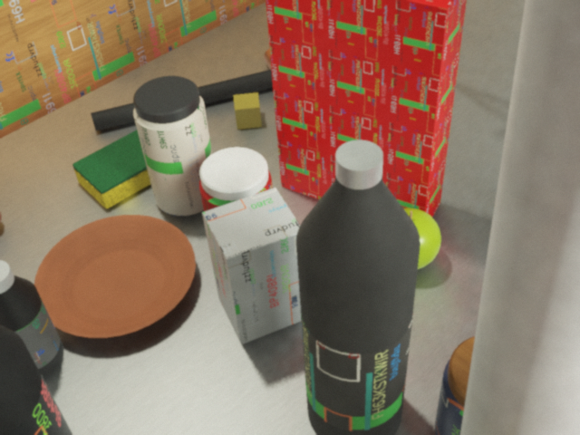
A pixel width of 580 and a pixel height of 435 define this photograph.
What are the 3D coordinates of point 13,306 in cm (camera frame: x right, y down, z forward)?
(-25.0, 8.1, 66.4)

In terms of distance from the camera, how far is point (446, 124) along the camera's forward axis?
2.533 ft

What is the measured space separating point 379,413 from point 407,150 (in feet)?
0.928

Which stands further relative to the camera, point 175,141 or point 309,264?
point 175,141

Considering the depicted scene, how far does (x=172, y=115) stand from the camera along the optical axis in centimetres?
77.4

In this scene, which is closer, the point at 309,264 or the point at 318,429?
the point at 309,264

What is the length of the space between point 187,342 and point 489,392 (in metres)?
0.442

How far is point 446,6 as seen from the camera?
638 mm

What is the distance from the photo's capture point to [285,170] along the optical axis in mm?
883

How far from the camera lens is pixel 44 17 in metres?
1.017

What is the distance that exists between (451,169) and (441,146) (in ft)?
0.442

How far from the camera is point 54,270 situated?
0.808 metres

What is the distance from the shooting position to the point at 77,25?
1.059 m

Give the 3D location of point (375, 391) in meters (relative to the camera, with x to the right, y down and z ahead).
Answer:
(0.068, 0.138, 0.587)

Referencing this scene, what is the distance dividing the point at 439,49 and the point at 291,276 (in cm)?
25.2

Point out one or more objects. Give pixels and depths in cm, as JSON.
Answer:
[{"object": "jar", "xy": [173, 141], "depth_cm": 79.4}, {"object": "block", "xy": [247, 111], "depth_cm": 97.2}, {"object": "box", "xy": [256, 263], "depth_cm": 67.2}, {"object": "plate", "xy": [115, 275], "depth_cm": 81.4}]

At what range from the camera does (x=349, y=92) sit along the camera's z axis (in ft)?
2.474

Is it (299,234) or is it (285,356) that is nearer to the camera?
(299,234)
